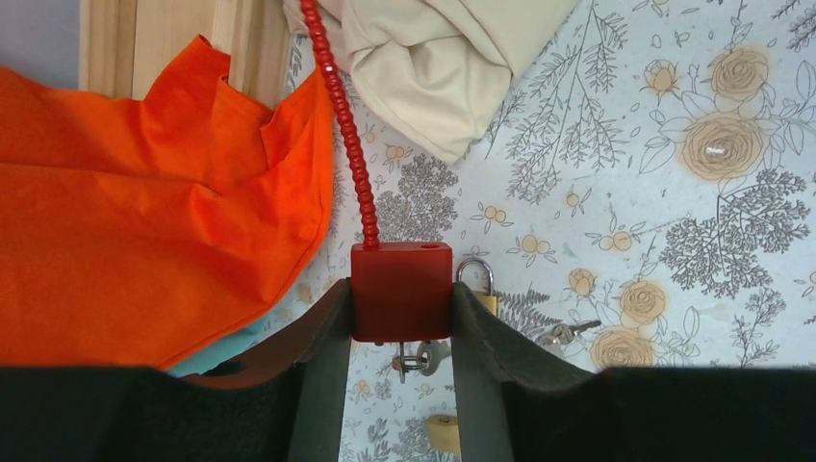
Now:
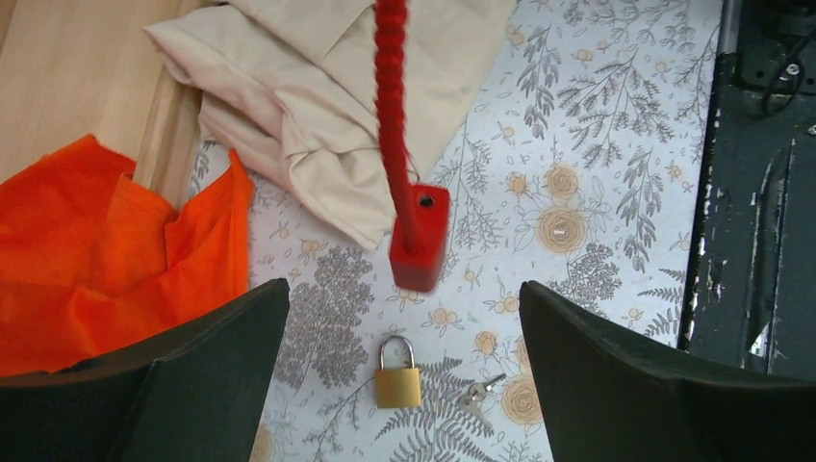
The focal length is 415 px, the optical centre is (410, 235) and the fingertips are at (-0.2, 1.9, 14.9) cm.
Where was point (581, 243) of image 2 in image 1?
[750, 169]
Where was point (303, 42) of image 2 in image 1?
out of view
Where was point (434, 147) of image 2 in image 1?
[538, 31]
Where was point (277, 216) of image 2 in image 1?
[364, 117]
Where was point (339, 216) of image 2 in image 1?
[409, 124]
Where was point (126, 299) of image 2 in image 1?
[231, 197]
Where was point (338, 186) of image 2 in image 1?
[406, 88]
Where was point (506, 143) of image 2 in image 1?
[655, 15]
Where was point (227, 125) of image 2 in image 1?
[305, 17]
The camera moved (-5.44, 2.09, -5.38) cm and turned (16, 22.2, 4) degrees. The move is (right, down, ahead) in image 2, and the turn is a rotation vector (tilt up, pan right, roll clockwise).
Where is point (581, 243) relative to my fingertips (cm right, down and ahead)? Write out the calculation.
In image 1: (750, 169)
Lens distortion: small
Without the rotation = (750, 169) rotated by (-16, -22.2, -4) degrees = (535, 274)
Shift in x = 535 − 581 = -46 px
Pixels from centre = 535 − 410 = 125 px
Depth = (focal length × move right − pixels from centre × move ahead) / shift = (415 × (-5.44) − 125 × (-5.38)) / (-46) = (-2257.6 − (-672.5)) / (-46) = -1585.1 / (-46) = 34.5 cm
Right of the camera = (x − centre x) × depth / focal length = (581 − 410) × 34.5 / 415 = 14.2 cm
Down from the camera = (y − centre y) × depth / focal length = (243 − 235) × 34.5 / 415 = 0.7 cm
Offset = (right, down, depth) − fingertips = (14.2, 0.7, 34.5) − (-0.2, 1.9, 14.9) = (14.4, -1.2, 19.6) cm
Between the fingers? no
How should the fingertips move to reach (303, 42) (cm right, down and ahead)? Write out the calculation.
In image 1: out of view, so can't triangulate
Depth ≈ 30.5 cm
Right of the camera = (x − centre x) × depth / focal length = (303 − 410) × 30.5 / 415 = -7.9 cm
Down from the camera = (y − centre y) × depth / focal length = (42 − 235) × 30.5 / 415 = -14.2 cm
Offset = (right, down, depth) − fingertips = (-7.9, -14.2, 30.5) − (-0.2, 1.9, 14.9) = (-7.7, -16.1, 15.6) cm
Between the fingers? no
